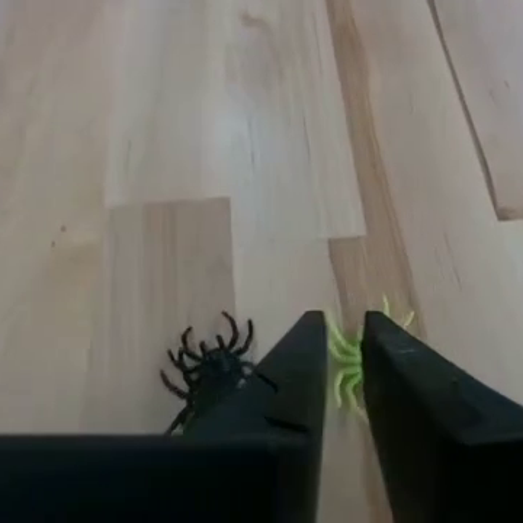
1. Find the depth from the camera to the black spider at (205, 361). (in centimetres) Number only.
13.5
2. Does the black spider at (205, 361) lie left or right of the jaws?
left
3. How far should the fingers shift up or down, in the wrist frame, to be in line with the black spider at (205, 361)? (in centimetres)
down 1.9
